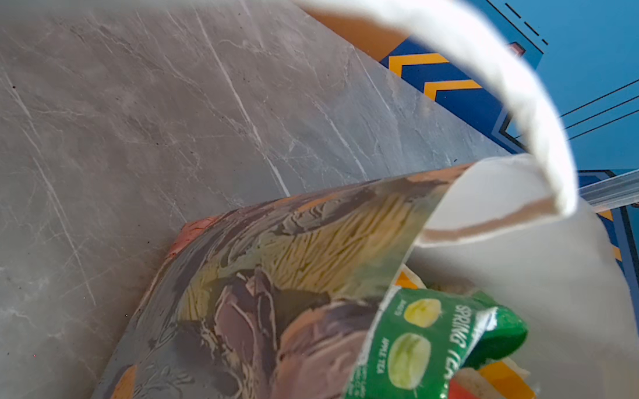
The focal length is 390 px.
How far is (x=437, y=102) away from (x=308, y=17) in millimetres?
284

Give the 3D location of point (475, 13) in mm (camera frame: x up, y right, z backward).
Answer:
(239, 209, -578)

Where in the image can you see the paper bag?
(214, 360)

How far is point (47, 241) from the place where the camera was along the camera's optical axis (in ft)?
0.895

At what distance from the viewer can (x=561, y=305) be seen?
0.207m

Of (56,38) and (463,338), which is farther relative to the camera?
(56,38)

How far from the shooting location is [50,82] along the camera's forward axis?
0.311 m

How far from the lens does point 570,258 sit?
19.1cm

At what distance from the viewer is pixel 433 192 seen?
0.326 ft

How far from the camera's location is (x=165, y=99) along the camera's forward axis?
0.373m

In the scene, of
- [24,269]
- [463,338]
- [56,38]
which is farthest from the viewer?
[56,38]

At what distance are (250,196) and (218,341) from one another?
0.286 meters

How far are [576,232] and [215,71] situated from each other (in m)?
0.359

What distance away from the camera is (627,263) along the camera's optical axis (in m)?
0.930

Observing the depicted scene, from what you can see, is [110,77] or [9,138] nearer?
[9,138]

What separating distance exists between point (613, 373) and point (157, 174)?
0.336m

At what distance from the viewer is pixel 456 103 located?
2.371ft

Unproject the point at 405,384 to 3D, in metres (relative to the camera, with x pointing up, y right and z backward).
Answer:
(-0.050, 0.024, -0.115)
